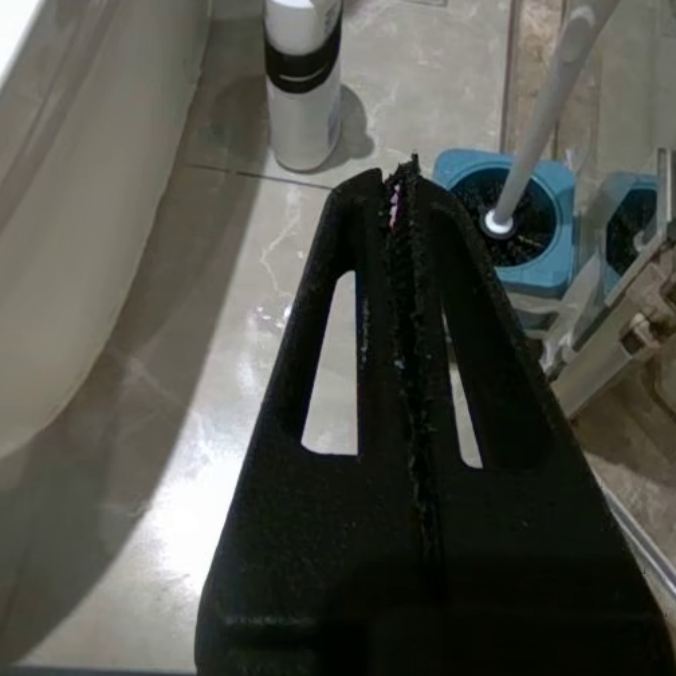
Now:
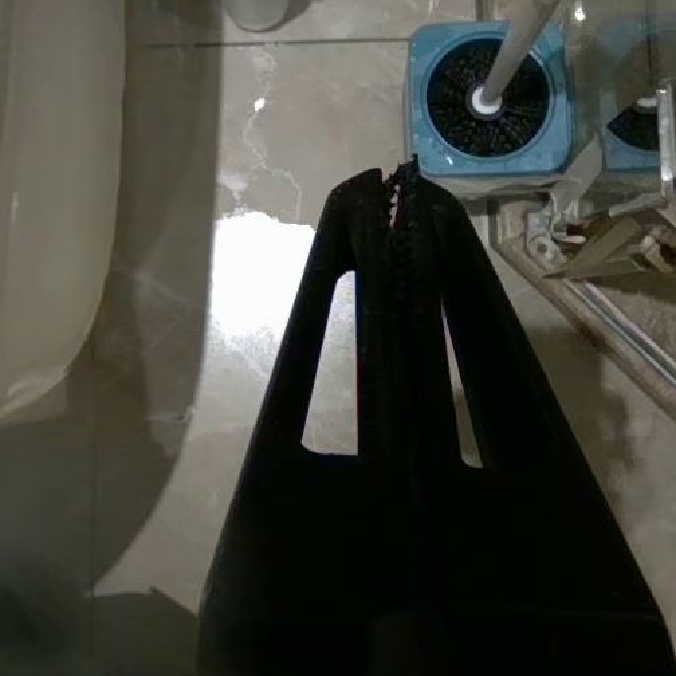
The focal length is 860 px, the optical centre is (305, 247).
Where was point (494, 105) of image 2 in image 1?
[505, 225]
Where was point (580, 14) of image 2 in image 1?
[590, 162]
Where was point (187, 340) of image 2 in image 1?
[160, 434]
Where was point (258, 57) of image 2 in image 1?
[291, 192]
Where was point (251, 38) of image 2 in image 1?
[289, 176]
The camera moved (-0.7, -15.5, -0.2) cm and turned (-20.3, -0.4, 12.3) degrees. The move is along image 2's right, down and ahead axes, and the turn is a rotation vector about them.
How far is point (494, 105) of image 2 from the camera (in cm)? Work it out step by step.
Same point in image 1: (505, 225)
Lens distortion: small
Corrected for the turn = (505, 225) rotated by (20.3, 0.4, -12.3) degrees = (484, -143)
Disparity in y = -143 - 105 = -248 px
Pixels from centre = -143 - 247 = -390 px
Depth = (focal length * move down - pixels from centre * move ahead) / disparity = (860 * (-15.5) - (-390) * (-0.2)) / (-248) = (-13330 - 78) / (-248) = -13408 / (-248) = 54.1 cm
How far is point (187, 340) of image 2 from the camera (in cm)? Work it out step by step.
Same point in image 1: (160, 434)
Lens distortion: small
Corrected for the turn = (160, 434) rotated by (20.3, 0.4, -12.3) degrees = (179, 153)
Disparity in y = 153 - 340 = -187 px
Pixels from centre = 153 - 247 = -94 px
Depth = (focal length * move down - pixels from centre * move ahead) / disparity = (860 * (-15.5) - (-94) * (-0.2)) / (-187) = (-13330 - 18.8) / (-187) = -13348.8 / (-187) = 71.4 cm
